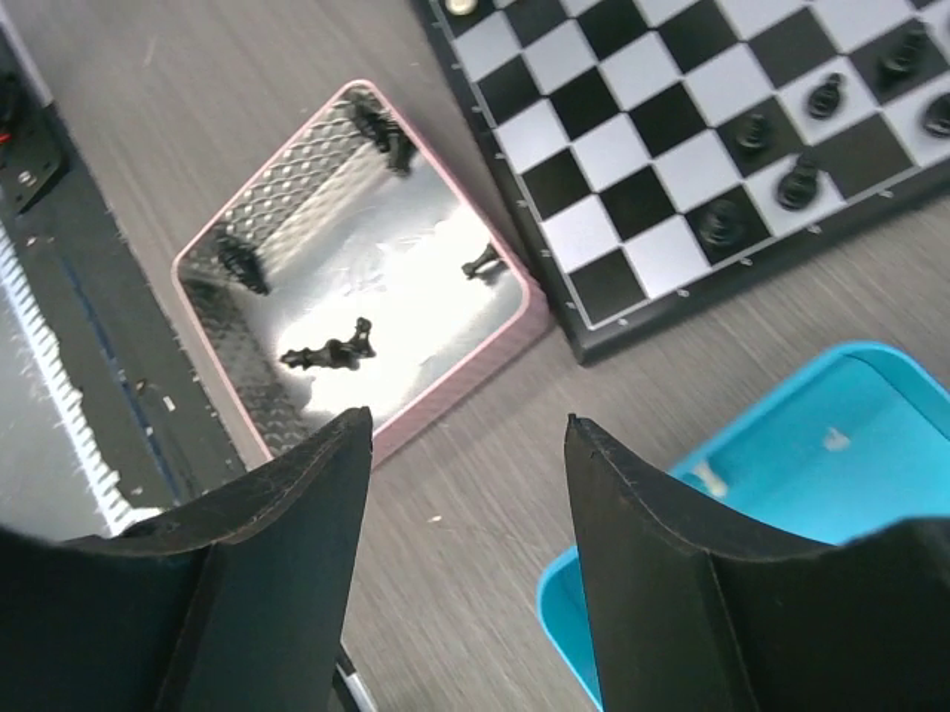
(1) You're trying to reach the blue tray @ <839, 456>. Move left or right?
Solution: Right
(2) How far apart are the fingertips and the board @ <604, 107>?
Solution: 8.9 inches
